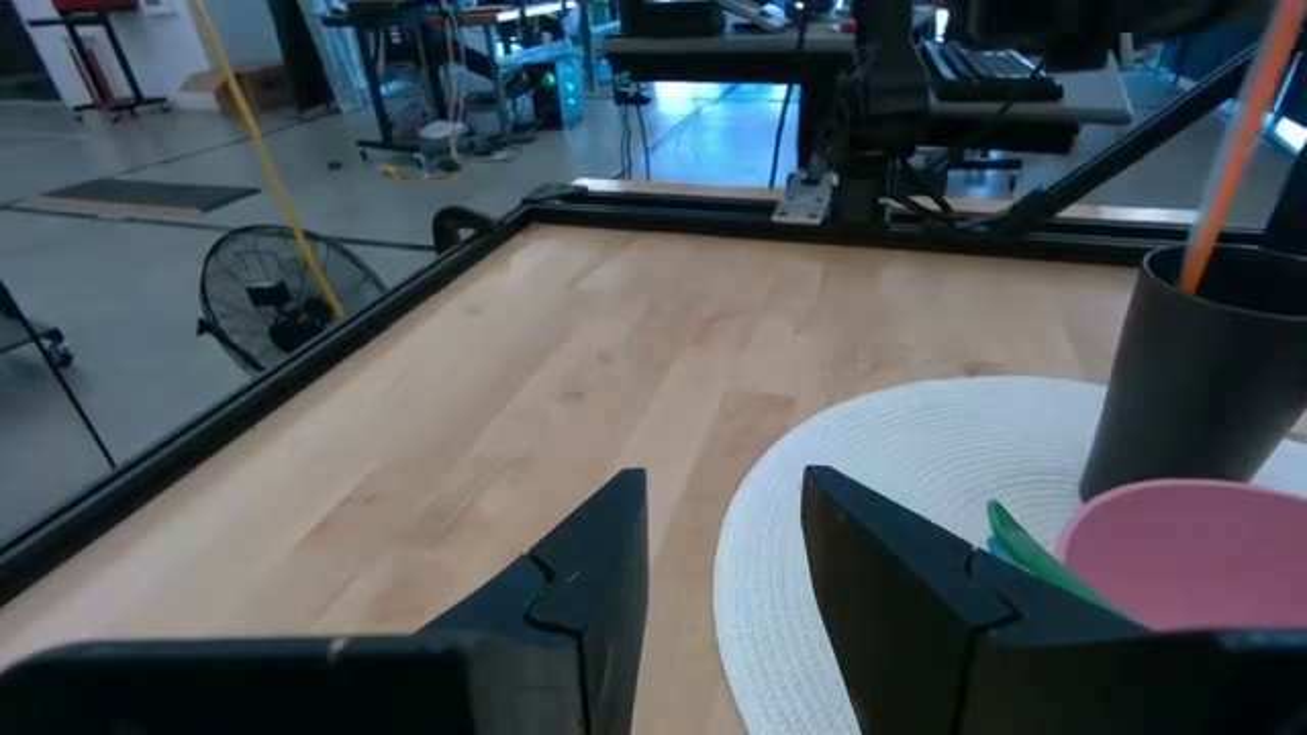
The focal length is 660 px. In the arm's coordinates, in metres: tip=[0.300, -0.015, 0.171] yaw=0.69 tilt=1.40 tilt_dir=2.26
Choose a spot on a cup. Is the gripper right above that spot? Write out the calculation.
Cup: at (1199, 388)
Where the gripper would land: below the image
Error right in the image ≈ 0.212 m
Error up in the image ≈ 0.147 m
Image right, in the arm's axes = (cos(yaw), sin(yaw)) = (cos(0.69), sin(0.69)) = (0.771, 0.637)
Image up, in the arm's axes = (-sin(yaw), cos(yaw)) = (-0.637, 0.771)
Move = error right × image right + error up × image up = 0.212 × (0.771, 0.637) + 0.147 × (-0.637, 0.771) = (0.070, 0.248) m
Target = tip + move = (0.300, -0.015) + (0.070, 0.248) = (0.370, 0.233) m
Distance to move = √(0.070² + 0.248²) = 0.258 m
Lined up (within 0.02 m)? 0.258 ≥ 0.02, so no
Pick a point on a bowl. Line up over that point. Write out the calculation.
Bowl: at (1205, 562)
Where the gripper would land: below the image
Error right in the image ≈ 0.203 m
Error up in the image ≈ 0.102 m
Image right, in the arm's axes = (cos(yaw), sin(yaw)) = (cos(0.69), sin(0.69)) = (0.771, 0.637)
Image up, in the arm's axes = (-sin(yaw), cos(yaw)) = (-0.637, 0.771)
Move = error right × image right + error up × image up = 0.203 × (0.771, 0.637) + 0.102 × (-0.637, 0.771) = (0.092, 0.208) m
Target = tip + move = (0.300, -0.015) + (0.092, 0.208) = (0.392, 0.193) m
Distance to move = √(0.092² + 0.208²) = 0.227 m
Lined up before moving (within 0.02 m)? 0.227 ≥ 0.02, so no
